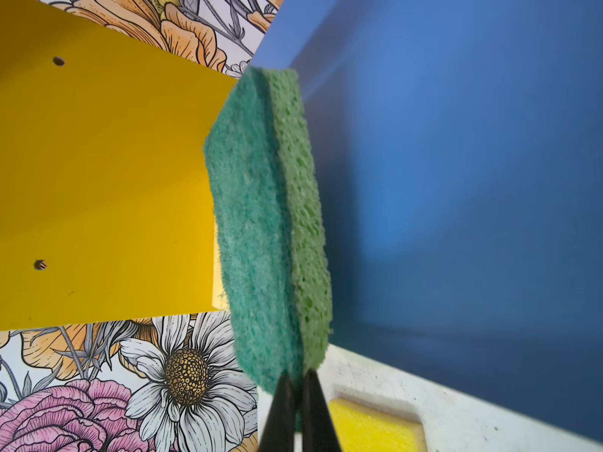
Operator: At what distance from the camera does pixel (x=110, y=351) appear? Tell me briefly.
Robot: Looks like 43.2 centimetres.
Operator: At what distance from the camera does pixel (x=357, y=387) appear? Tell me briefly.
Robot: Looks like 28.2 centimetres.
Operator: At what distance from the camera does pixel (x=154, y=62) appear? Tell me briefly.
Robot: Looks like 20.9 centimetres.
Operator: At what distance from the camera does pixel (x=130, y=33) appear? Tell me briefly.
Robot: Looks like 34.0 centimetres.
Operator: At what distance from the camera does pixel (x=306, y=257) appear? Tell me briefly.
Robot: Looks like 9.1 centimetres.
Operator: At what distance from the camera does pixel (x=174, y=48) appear? Tell me briefly.
Robot: Looks like 36.3 centimetres.
